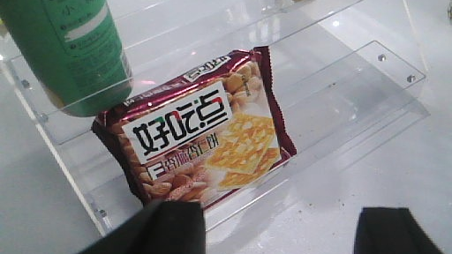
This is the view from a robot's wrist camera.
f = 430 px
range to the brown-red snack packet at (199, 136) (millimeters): 337
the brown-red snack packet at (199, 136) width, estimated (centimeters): 13.6
